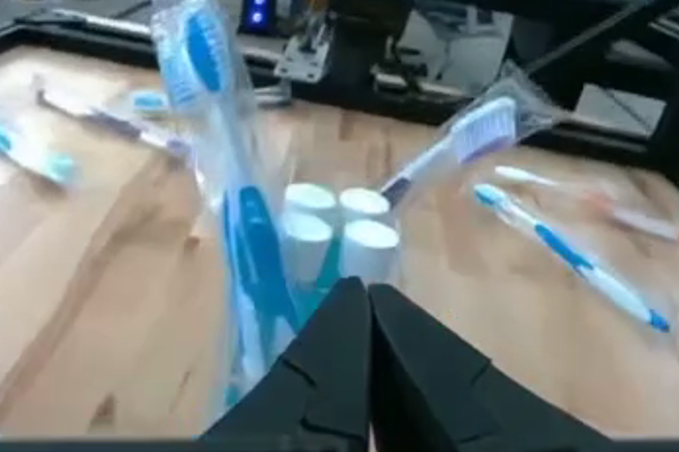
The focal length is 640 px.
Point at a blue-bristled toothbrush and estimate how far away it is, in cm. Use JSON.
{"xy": [625, 298], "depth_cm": 41.8}
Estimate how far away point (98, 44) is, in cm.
70.4
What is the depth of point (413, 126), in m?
0.69
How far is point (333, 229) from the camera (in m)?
0.26
